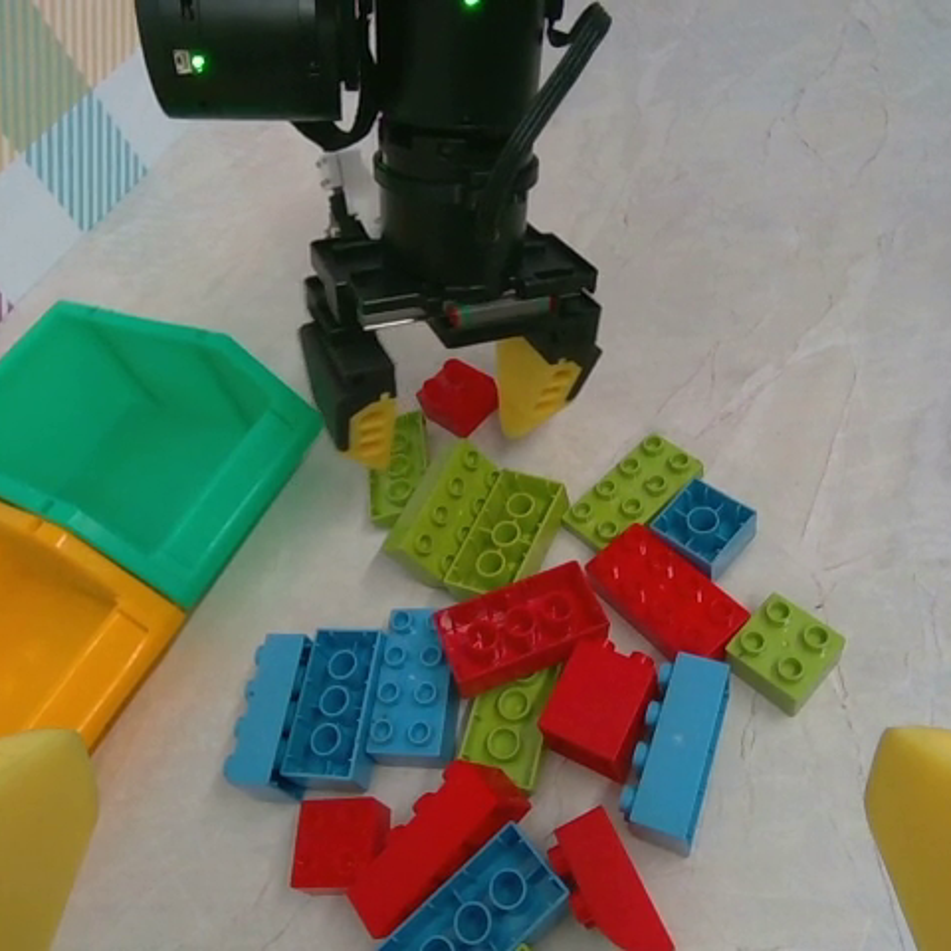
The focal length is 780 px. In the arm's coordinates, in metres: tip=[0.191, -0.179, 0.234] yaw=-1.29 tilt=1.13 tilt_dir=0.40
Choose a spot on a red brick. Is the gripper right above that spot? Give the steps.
Red brick: pixel (460, 393)
Where the gripper would land: below the image
Error right in the image ≈ -0.059 m
Error up in the image ≈ 0.257 m
Image right, in the arm's axes = (cos(yaw), sin(yaw)) = (cos(-1.29), sin(-1.29)) = (0.277, -0.961)
Image up, in the arm's axes = (-sin(yaw), cos(yaw)) = (0.961, 0.277)
Move = error right · image right + error up · image up = -0.059 · (0.277, -0.961) + 0.257 · (0.961, 0.277) = (0.231, 0.128) m
Goal = tip + move = (0.191, -0.179) + (0.231, 0.128) = (0.422, -0.051) m
Length of the move = √(0.231² + 0.128²) = 0.264 m
Lined up (within 0.02 m)? 0.264 ≥ 0.02, so no
